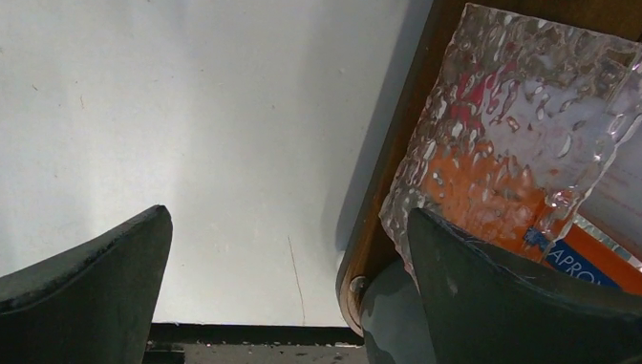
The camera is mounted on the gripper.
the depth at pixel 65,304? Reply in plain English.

About 79 mm.

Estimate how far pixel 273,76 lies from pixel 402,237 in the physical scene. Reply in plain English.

93 mm

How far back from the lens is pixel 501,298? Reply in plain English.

Roughly 87 mm from the viewpoint.

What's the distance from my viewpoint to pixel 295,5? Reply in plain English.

That's 177 mm.

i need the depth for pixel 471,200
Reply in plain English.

Estimated at 144 mm.

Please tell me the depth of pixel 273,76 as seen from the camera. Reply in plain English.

It's roughly 190 mm from the lens.

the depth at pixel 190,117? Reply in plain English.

Around 192 mm.

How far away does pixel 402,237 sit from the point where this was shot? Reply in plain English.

About 179 mm from the camera.

